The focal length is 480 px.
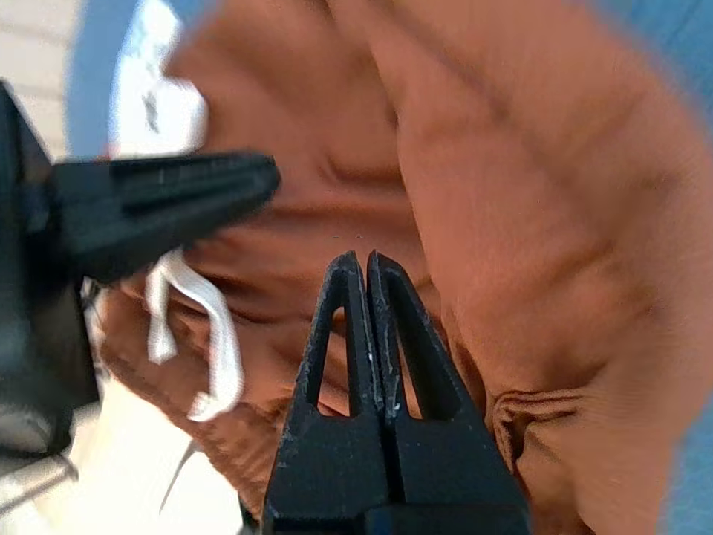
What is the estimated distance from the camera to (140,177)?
0.15 meters

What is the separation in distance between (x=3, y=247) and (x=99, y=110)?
0.21 m

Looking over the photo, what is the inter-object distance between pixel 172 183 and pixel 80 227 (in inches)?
1.18

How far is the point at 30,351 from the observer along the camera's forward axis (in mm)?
114

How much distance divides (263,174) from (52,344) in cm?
8.0

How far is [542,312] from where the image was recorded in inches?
6.40

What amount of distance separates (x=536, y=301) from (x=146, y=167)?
13.5 cm

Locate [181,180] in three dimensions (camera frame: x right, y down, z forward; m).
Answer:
(-0.055, -0.027, 0.148)

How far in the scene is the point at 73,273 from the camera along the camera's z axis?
0.458ft

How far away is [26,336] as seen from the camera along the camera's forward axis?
11.2 cm

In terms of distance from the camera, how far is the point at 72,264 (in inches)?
5.37

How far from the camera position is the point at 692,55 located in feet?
0.52

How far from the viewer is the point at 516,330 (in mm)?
163

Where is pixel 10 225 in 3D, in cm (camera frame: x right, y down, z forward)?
(-9.1, -1.1, 11.9)

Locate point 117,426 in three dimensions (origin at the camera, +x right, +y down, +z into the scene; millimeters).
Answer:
(-740, 494, 1430)

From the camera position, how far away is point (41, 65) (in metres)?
0.94

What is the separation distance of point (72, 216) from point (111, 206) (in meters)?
0.01
